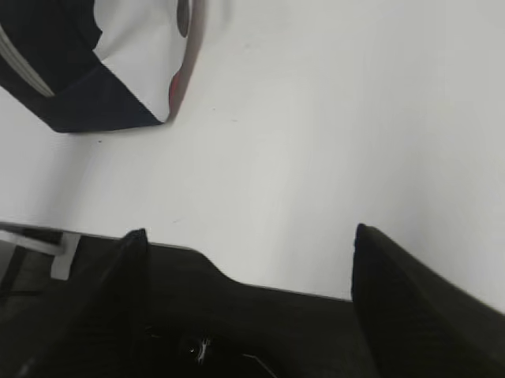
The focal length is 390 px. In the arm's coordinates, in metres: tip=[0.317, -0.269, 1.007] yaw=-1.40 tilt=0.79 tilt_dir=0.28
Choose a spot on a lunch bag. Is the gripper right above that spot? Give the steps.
Lunch bag: at (72, 87)
Where the gripper would land: (276, 296)
Gap right in the image ≈ -0.178 m
Gap up in the image ≈ 0.184 m
Image right, in the arm's axes = (cos(yaw), sin(yaw)) = (cos(-1.40), sin(-1.40)) = (0.170, -0.985)
Image up, in the arm's axes = (-sin(yaw), cos(yaw)) = (0.985, 0.170)
Move = gap right × image right + gap up × image up = -0.178 × (0.170, -0.985) + 0.184 × (0.985, 0.170) = (0.151, 0.207) m
Goal = tip + move = (0.317, -0.269) + (0.151, 0.207) = (0.468, -0.062) m
Distance to move = √(0.151² + 0.207²) = 0.256 m
Lined up (within 0.02 m)? 0.256 ≥ 0.02, so no
